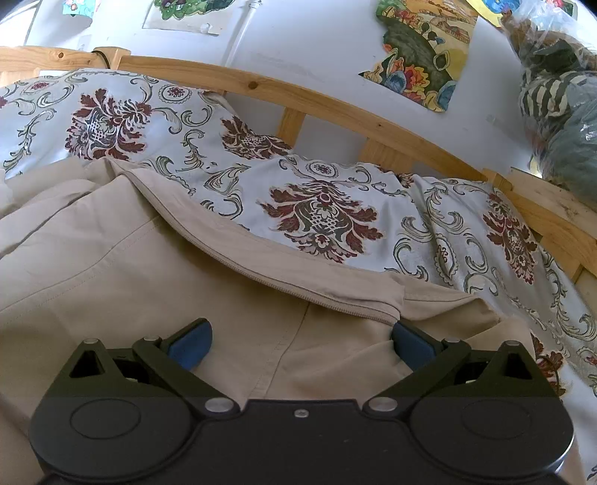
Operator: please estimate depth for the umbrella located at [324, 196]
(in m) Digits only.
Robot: not in the image
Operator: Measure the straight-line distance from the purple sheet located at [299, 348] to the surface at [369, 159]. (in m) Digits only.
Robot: no purple sheet visible
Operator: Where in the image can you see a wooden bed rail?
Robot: [336, 105]
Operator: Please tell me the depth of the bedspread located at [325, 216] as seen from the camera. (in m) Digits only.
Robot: 0.347
